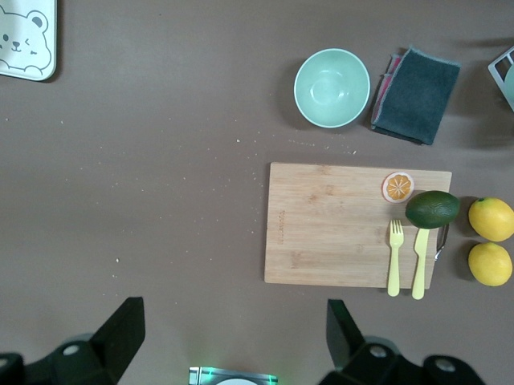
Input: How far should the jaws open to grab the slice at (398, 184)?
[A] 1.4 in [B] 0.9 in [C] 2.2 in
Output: C
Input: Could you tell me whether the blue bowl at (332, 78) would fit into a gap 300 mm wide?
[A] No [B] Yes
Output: B
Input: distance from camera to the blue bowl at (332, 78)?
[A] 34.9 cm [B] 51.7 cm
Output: B
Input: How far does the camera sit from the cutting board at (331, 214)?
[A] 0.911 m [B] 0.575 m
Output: B
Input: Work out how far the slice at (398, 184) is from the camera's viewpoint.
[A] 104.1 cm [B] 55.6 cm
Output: B
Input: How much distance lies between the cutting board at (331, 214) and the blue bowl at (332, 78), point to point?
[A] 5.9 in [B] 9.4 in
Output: B
